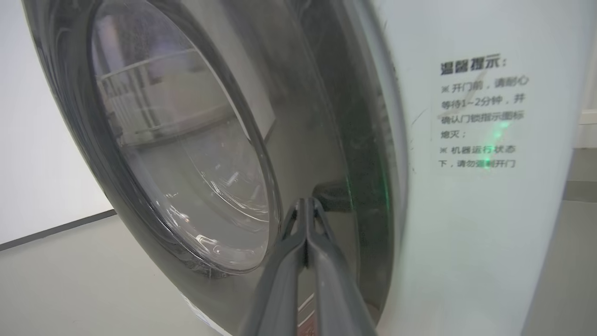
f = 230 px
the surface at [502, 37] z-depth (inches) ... 3.1
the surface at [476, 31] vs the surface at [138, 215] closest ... surface at [476, 31]
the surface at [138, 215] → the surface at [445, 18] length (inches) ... 16.0
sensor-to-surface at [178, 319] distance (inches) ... 24.8
